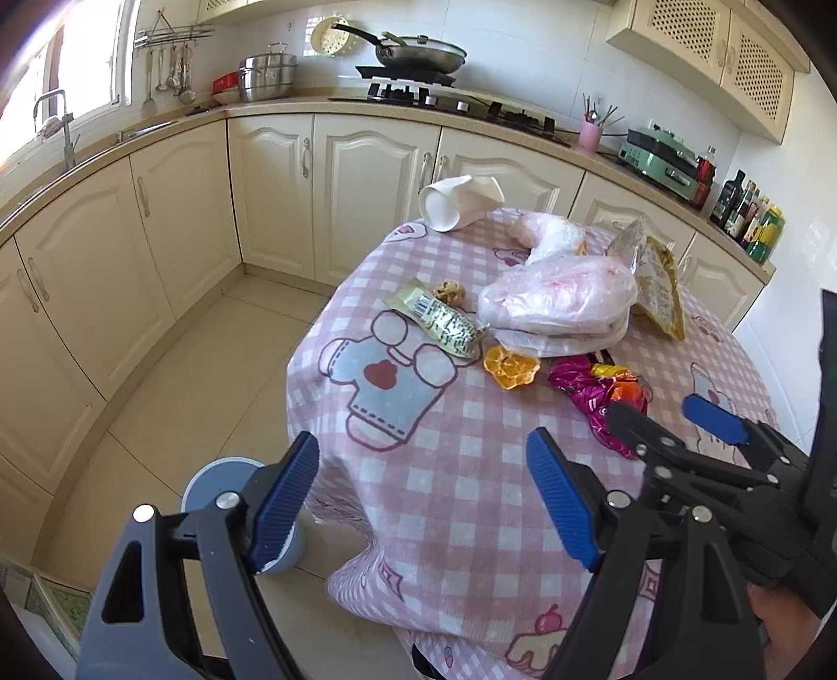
(1) How wide is the orange peel at (512,369) from the gripper's point of view (mm)? A rough figure will do. Digits only.
Solution: 35
(2) As seen in the photo, which lies farther from the camera: the green wrapper at (445,324) or the light blue bucket?
Solution: light blue bucket
(3) Depth to the orange peel at (512,369), please. (in mm) A rough figure will do. Digits only.
Solution: 199
